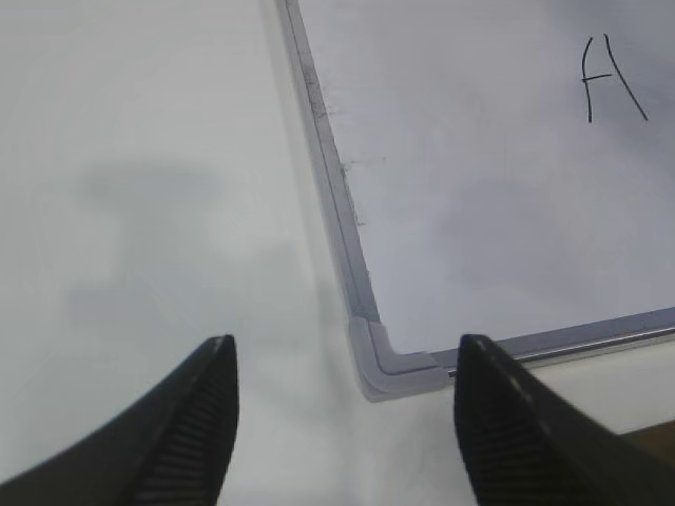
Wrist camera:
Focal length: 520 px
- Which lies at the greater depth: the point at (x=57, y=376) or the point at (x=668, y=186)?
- the point at (x=668, y=186)
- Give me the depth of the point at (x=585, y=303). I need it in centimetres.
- 32.7 centimeters
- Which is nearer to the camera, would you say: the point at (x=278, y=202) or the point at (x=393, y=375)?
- the point at (x=393, y=375)
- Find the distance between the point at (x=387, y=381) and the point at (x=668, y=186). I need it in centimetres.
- 25.0 centimeters
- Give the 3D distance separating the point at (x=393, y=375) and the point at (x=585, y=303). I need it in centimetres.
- 13.1 centimeters
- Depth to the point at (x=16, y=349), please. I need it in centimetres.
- 30.6 centimeters
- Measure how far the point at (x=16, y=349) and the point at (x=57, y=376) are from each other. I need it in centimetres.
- 3.2 centimeters
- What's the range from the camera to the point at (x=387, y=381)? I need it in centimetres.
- 29.8 centimeters
